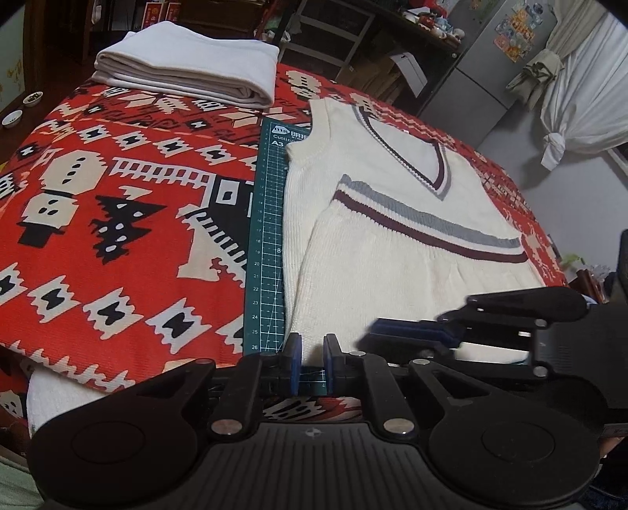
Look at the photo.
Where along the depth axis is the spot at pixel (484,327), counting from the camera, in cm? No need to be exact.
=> It's about 15 centimetres away.
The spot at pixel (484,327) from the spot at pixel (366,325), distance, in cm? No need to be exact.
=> The distance is about 8 centimetres.
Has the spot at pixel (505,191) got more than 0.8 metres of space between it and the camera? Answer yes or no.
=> No.
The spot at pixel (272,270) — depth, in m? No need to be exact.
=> It's about 0.20 metres away.
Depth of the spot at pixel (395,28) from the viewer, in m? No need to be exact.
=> Estimated at 1.25 metres.
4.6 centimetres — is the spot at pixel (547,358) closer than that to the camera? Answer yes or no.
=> No.
